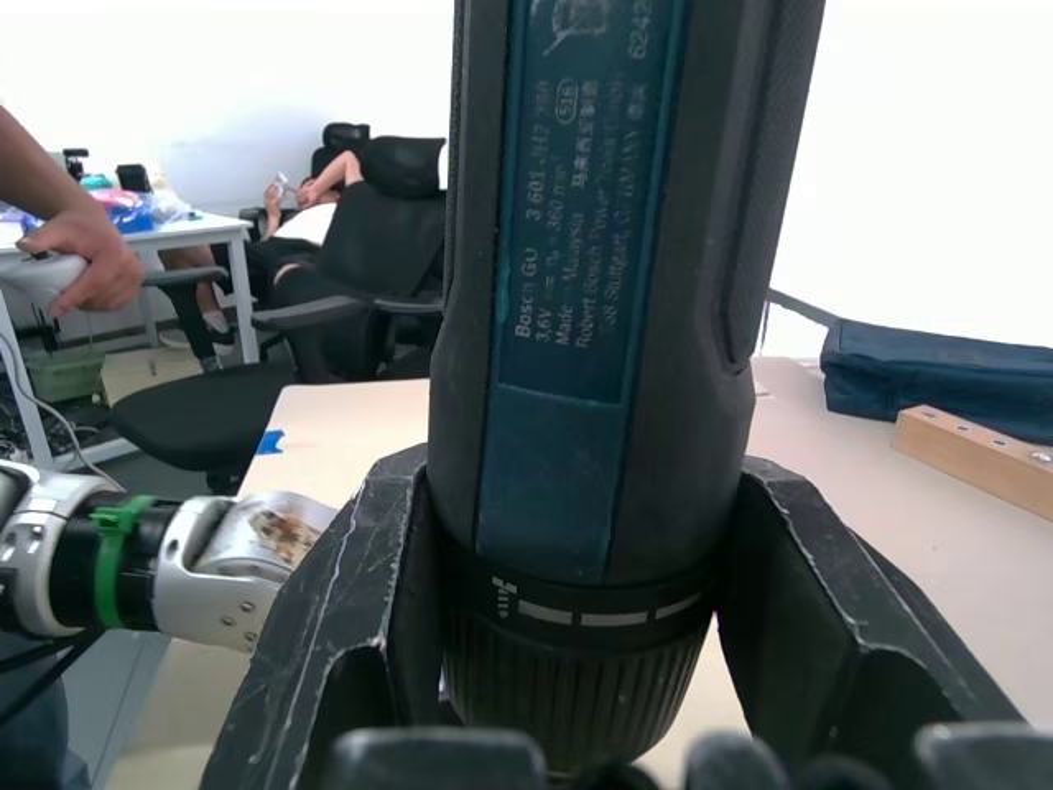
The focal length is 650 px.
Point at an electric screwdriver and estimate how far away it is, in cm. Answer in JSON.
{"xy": [622, 148], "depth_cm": 5.7}
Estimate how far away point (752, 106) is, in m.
0.057
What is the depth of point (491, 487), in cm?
6.9
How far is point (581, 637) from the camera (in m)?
0.072
